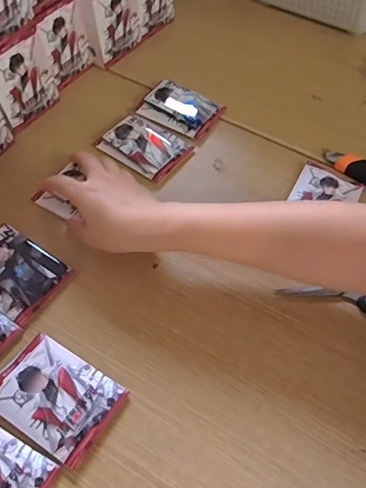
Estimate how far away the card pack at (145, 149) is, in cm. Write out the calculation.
Edges: (111, 127), (177, 166)
Real size ≈ 9.2 cm
Size in the image = √((177 − 111)² + (166 − 127)²) = 77 px
Focal length ≈ 440 px
Distance = focal length × real size ÷ size in the image = 440 × 9.2 ÷ 77 = 52.6 cm
